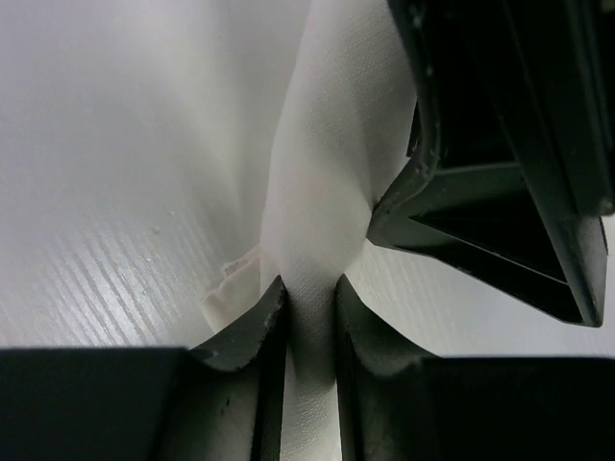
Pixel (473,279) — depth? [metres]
0.188 m from the camera.

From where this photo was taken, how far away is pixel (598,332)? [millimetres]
Pixel (598,332) sits about 216 mm away.

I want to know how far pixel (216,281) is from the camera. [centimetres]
15.3 cm, roughly.

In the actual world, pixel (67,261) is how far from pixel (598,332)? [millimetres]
Straight line: 272 mm.

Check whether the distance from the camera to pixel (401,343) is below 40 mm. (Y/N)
N

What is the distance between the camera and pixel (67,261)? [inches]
About 5.4 in from the camera.

